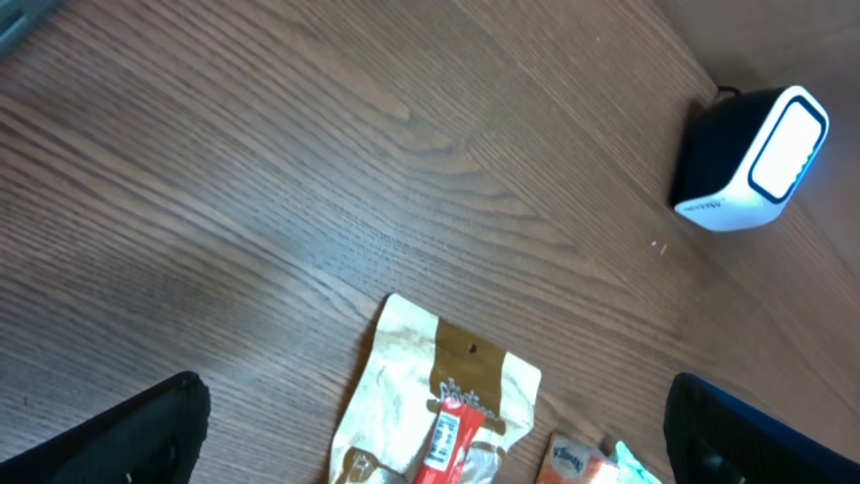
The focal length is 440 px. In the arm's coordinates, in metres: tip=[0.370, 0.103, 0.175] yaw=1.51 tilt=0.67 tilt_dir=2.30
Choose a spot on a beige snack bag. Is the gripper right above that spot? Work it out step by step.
Beige snack bag: pixel (434, 363)
Spot straight below the gripper: (277, 298)
Offset right in the picture: about 0.096 m
Offset up in the picture: about -0.047 m
Picture right, in the arm's axes = (cos(yaw), sin(yaw)) = (cos(1.51), sin(1.51)) = (0.061, 0.998)
Picture up, in the arm's axes = (-sin(yaw), cos(yaw)) = (-0.998, 0.061)
Move = offset right * picture right + offset up * picture up = 0.096 * (0.061, 0.998) + (-0.047) * (-0.998, 0.061) = (0.053, 0.093) m
New position = tip + move = (0.370, 0.103) + (0.053, 0.093) = (0.423, 0.196) m
Distance to move = sqrt(0.053^2 + 0.093^2) = 0.107 m
Lined up (within 0.02 m)? 0.107 >= 0.02, so no
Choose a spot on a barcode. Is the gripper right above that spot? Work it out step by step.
Barcode: pixel (437, 459)
Spot straight below the gripper: (277, 298)
Offset right in the picture: about 0.088 m
Offset up in the picture: about -0.101 m
Picture right, in the arm's axes = (cos(yaw), sin(yaw)) = (cos(1.51), sin(1.51)) = (0.061, 0.998)
Picture up, in the arm's axes = (-sin(yaw), cos(yaw)) = (-0.998, 0.061)
Move = offset right * picture right + offset up * picture up = 0.088 * (0.061, 0.998) + (-0.101) * (-0.998, 0.061) = (0.106, 0.082) m
New position = tip + move = (0.370, 0.103) + (0.106, 0.082) = (0.476, 0.185) m
Distance to move = sqrt(0.106^2 + 0.082^2) = 0.134 m
Lined up (within 0.02 m)? 0.134 >= 0.02, so no
